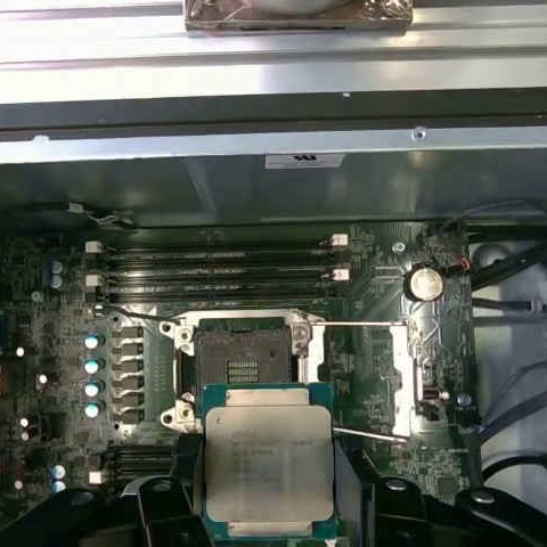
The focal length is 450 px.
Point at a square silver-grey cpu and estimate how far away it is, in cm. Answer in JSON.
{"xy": [269, 455], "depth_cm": 15.2}
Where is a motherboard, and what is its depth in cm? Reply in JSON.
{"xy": [107, 329], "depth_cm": 28.2}
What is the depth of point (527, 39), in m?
0.306
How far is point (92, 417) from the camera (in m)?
0.278
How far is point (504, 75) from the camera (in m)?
0.304
